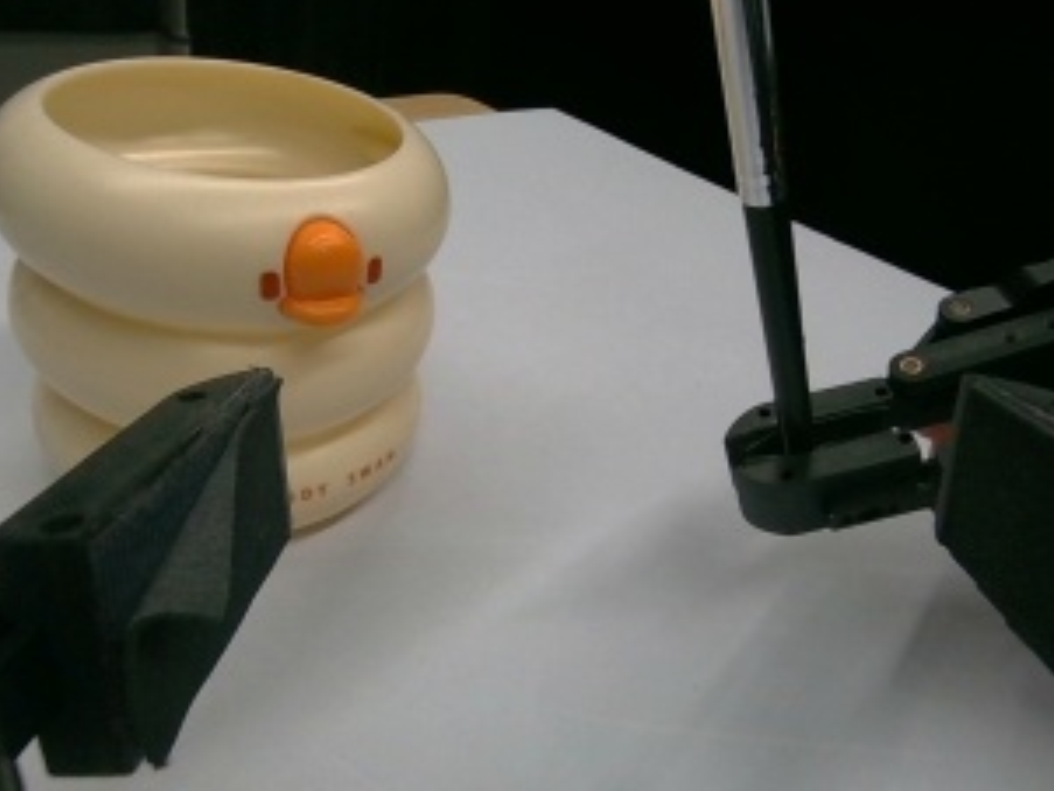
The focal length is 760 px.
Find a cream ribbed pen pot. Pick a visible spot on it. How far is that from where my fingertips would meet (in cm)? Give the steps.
Where the fingertips would meet: pixel (604, 421), depth ≈ 11.4 cm
Cream ribbed pen pot: pixel (215, 201), depth ≈ 14.5 cm
Forward = object depth - fingertip depth = 14.5 - 11.4 = 3.1 cm
Right of the fingertips ≈ -7.2 cm
Down from the fingertips ≈ -4.0 cm
Total distance = √(forward² + right² + down²) = √(3.1² + (-7.2)² + (-4.0)²) = 8.8 cm
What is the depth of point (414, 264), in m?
0.18
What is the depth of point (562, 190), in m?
0.45
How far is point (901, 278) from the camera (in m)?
0.46
